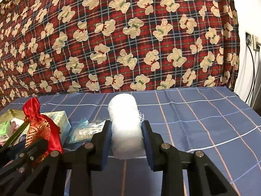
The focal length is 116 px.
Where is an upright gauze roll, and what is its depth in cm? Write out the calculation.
Position in the image: (124, 120)
Edge pixels: (111, 127), (141, 125)
Apparent size = √((141 - 111)² + (127 - 125)²) = 30 px
Real size ≈ 2.9 cm
Distance from the camera = focal length · real size / apparent size = 116 · 2.9 / 30 = 11.2 cm
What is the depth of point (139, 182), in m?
0.133
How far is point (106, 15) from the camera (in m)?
0.320
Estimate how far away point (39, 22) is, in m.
0.305
